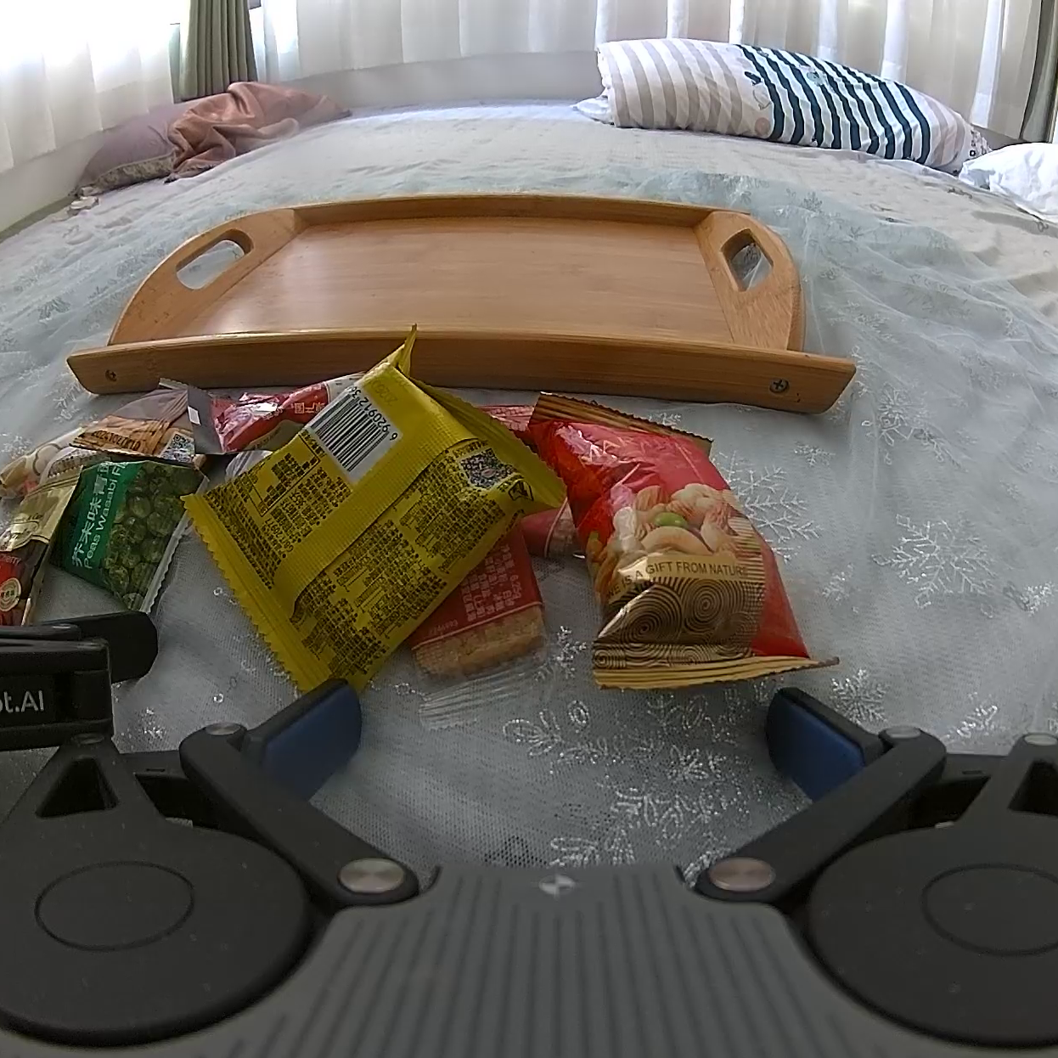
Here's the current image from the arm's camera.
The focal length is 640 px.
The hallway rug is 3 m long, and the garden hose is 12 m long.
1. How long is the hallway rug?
3 m
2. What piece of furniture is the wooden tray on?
Bed
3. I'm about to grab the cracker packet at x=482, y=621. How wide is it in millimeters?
It's about 24 millimeters across.
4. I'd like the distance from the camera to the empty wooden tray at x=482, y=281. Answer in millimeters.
The depth is 324 millimeters.
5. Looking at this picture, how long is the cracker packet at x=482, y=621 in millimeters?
Estimated 35 millimeters.
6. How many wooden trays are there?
Just one
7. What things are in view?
A wooden tray, several snack packets, pillows, curtains and a patterned bed cover are in view.
